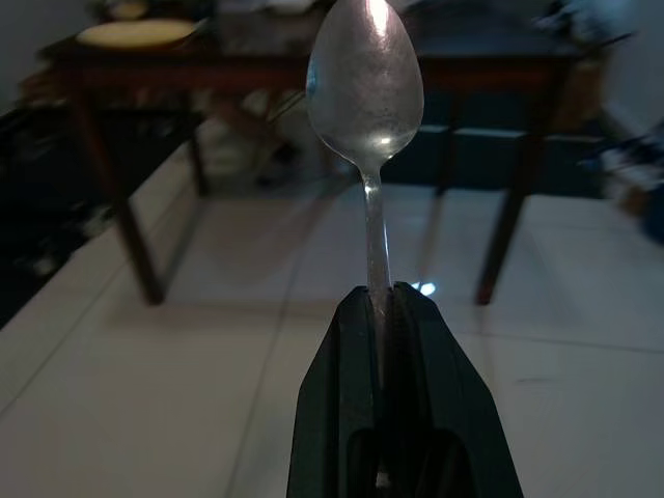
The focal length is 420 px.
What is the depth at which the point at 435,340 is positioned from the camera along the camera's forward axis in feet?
0.264

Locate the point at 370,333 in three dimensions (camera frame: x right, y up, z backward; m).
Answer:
(0.008, -0.018, -0.081)

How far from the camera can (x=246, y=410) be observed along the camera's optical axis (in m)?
0.919

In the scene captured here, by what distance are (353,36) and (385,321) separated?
8.8 cm

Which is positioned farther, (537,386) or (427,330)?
(537,386)

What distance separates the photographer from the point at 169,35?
32.47 inches

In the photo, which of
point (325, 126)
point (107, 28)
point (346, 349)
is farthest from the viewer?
point (107, 28)

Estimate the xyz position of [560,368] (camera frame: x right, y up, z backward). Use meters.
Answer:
(0.540, -0.297, -0.984)

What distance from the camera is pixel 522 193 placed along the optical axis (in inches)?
36.37

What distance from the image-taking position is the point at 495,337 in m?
1.059

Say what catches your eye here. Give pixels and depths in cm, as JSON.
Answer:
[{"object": "spoon", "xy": [364, 82], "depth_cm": 12.9}]

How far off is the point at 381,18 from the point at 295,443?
0.120 meters

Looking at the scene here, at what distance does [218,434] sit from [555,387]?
29.51 inches

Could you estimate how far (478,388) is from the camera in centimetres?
7.3

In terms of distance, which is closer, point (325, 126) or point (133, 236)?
point (325, 126)

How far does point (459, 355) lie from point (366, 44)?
0.097 meters

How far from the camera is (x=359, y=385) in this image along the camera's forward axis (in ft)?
0.230

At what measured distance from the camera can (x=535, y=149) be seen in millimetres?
865
